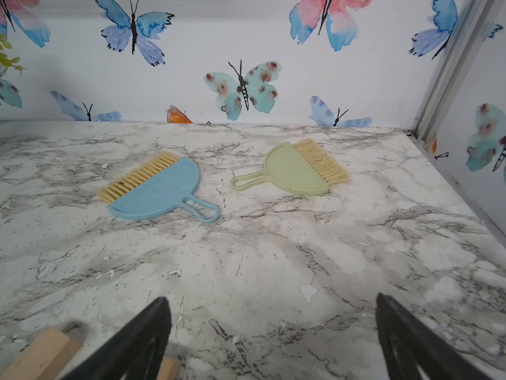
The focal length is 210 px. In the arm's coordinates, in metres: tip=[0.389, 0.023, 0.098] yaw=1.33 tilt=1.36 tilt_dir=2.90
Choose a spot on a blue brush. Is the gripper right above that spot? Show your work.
Blue brush: at (157, 189)
Spot straight below the gripper: (266, 371)
Offset right in the picture: about -0.146 m
Offset up in the picture: about 0.176 m
Picture right, in the arm's axes = (cos(yaw), sin(yaw)) = (cos(1.33), sin(1.33)) = (0.238, 0.971)
Picture up, in the arm's axes = (-sin(yaw), cos(yaw)) = (-0.971, 0.238)
Move = offset right * picture right + offset up * picture up = -0.146 * (0.238, 0.971) + 0.176 * (-0.971, 0.238) = (-0.206, -0.100) m
New position = tip + move = (0.389, 0.023) + (-0.206, -0.100) = (0.183, -0.077) m
Distance to move = sqrt((-0.206)^2 + (-0.100)^2) = 0.229 m
Lined up (within 0.02 m)? 0.229 >= 0.02, so no
